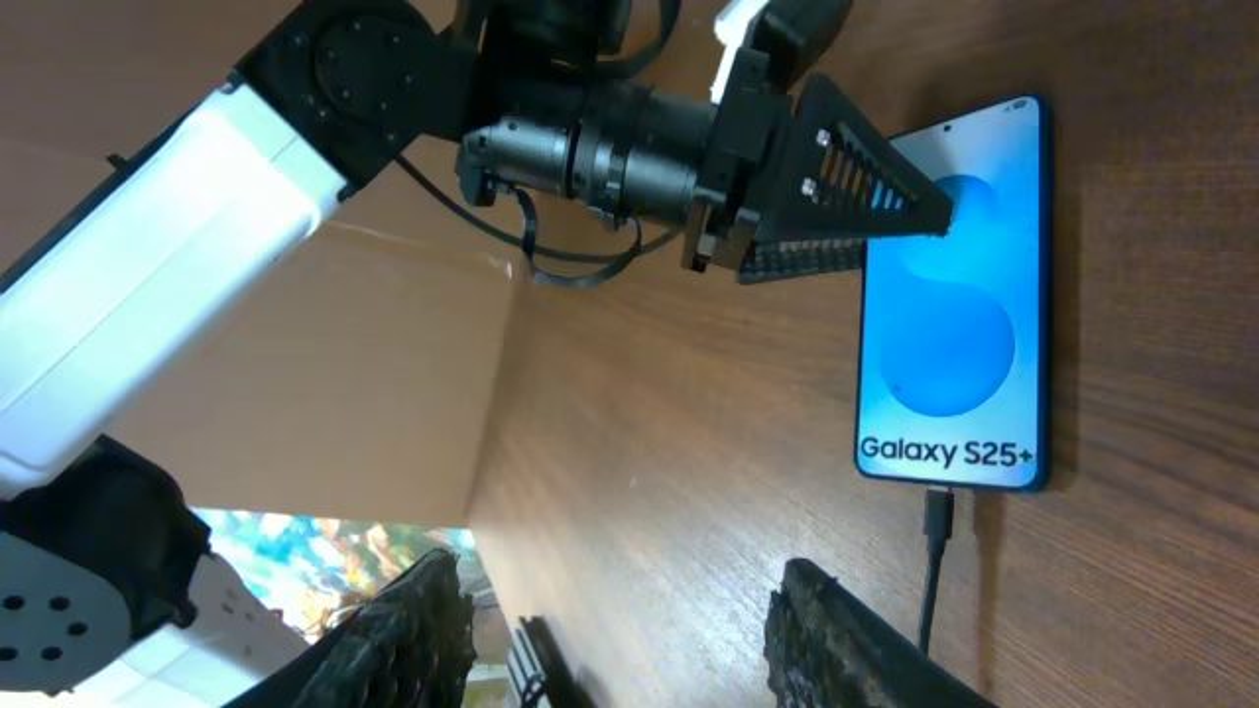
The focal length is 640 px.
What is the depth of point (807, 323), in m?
0.362
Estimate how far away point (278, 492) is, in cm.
83.9
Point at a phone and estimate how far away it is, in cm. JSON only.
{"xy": [955, 294], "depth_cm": 26.8}
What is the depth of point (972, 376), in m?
0.255
